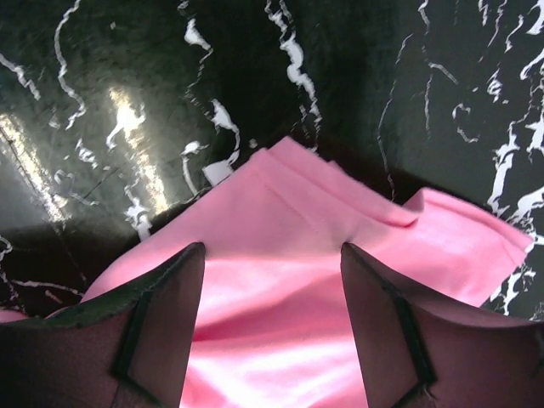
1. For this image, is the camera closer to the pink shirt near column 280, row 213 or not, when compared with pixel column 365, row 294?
No
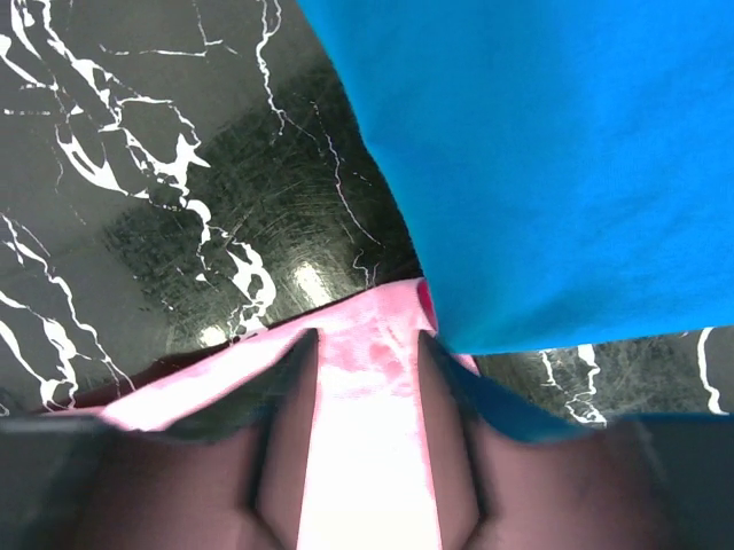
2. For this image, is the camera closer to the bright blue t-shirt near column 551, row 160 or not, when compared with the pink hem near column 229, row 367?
Yes
